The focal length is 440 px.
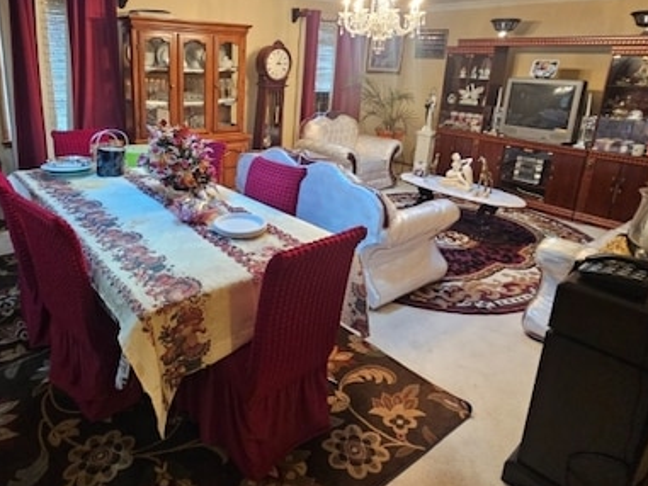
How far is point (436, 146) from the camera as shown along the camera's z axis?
590 cm

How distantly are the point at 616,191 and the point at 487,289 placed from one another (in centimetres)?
232

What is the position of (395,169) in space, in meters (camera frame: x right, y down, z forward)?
(0.94, -1.08, 6.42)

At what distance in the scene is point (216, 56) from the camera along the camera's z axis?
401 cm

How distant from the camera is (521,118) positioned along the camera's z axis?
5246mm

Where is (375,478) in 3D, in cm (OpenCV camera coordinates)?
(16, 85, 185)

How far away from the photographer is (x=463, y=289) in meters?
3.35

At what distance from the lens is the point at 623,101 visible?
15.8 ft

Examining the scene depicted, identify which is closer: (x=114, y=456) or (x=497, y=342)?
(x=114, y=456)

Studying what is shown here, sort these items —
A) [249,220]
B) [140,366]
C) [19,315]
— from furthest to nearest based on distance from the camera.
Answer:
[19,315], [249,220], [140,366]

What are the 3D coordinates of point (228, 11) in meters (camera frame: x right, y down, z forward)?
(-1.04, -2.53, 4.40)

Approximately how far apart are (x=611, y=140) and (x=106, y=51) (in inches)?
194

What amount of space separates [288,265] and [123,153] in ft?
5.58

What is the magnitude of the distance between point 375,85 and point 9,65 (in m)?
4.84

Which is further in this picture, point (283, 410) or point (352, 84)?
point (352, 84)

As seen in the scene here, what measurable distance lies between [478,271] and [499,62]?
118 inches

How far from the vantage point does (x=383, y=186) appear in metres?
5.38

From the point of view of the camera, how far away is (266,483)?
173 centimetres

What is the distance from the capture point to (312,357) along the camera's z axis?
5.74 ft

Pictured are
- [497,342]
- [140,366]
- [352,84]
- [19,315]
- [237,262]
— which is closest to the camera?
[140,366]

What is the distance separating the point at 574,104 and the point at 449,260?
2.51 metres

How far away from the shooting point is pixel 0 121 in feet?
10.6

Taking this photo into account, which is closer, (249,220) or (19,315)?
(249,220)
